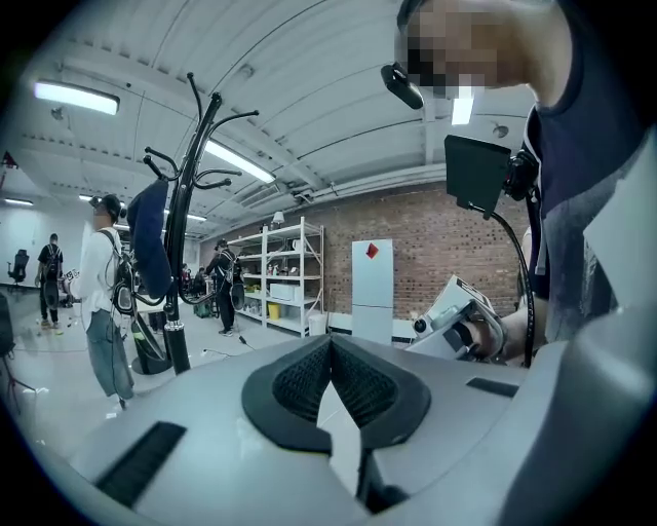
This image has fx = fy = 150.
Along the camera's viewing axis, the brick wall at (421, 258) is 2194 millimeters out.
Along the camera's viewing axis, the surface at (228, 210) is 3694 millimeters out.
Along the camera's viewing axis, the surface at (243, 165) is 1700 millimeters out.
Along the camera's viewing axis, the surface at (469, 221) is 1830 millimeters out.
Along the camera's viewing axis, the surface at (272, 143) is 1759 millimeters out.
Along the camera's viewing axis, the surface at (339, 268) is 2863 millimeters out.
